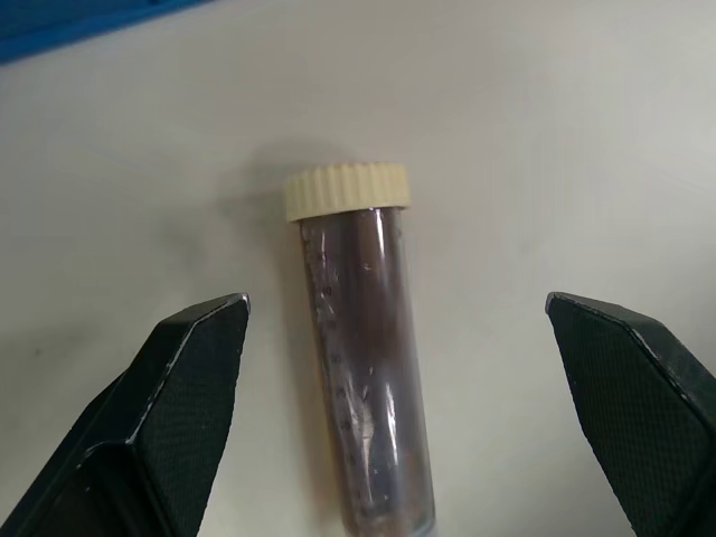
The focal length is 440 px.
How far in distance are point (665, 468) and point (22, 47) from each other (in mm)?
165

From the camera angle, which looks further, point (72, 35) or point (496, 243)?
point (496, 243)

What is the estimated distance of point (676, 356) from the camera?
0.07 meters

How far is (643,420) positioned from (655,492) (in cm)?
1.0

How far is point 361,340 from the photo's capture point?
0.385 feet

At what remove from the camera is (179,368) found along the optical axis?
0.07 meters

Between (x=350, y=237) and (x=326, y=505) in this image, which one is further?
(x=326, y=505)

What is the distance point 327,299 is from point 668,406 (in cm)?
7.7

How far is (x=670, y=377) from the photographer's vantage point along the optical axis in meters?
0.06

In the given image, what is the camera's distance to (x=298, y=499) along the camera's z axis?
0.13 m

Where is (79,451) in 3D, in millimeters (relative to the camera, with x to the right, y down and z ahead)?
(-35, 23, 55)

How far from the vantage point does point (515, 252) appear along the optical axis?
153 mm

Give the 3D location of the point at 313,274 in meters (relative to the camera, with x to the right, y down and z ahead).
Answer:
(-0.013, 0.001, 0.120)

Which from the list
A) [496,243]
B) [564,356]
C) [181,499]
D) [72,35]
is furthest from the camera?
[496,243]

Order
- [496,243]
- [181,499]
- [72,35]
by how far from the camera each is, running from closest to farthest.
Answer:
1. [181,499]
2. [72,35]
3. [496,243]

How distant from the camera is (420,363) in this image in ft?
0.47

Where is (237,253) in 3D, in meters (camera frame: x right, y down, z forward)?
(-0.036, -0.005, 0.131)

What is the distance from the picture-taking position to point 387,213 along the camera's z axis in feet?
0.40

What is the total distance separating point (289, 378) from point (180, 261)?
0.05m

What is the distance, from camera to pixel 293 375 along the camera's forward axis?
0.13m

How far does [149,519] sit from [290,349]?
0.245 feet
